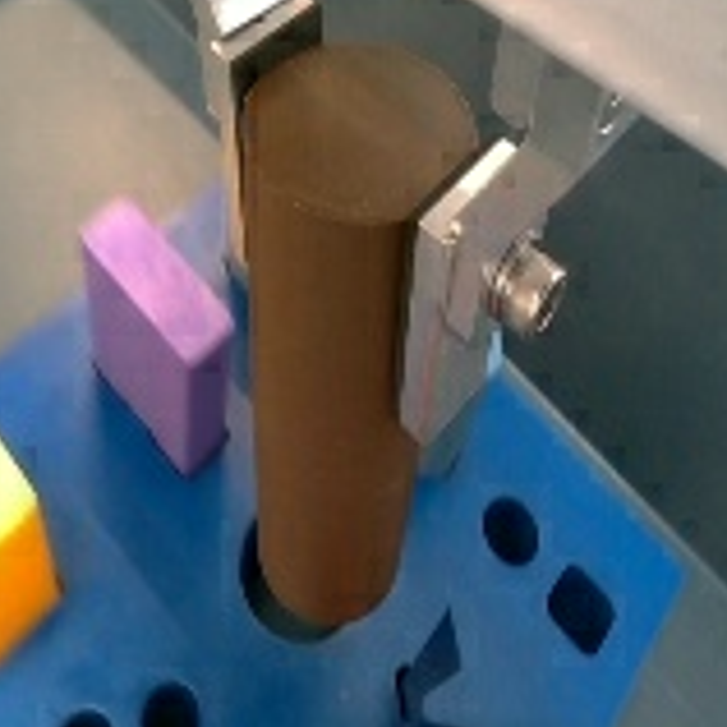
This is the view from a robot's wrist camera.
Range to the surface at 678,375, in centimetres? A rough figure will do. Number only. 33
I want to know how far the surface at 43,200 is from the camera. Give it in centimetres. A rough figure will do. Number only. 36
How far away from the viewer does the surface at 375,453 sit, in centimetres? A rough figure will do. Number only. 15
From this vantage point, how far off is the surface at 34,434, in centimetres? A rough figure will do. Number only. 25
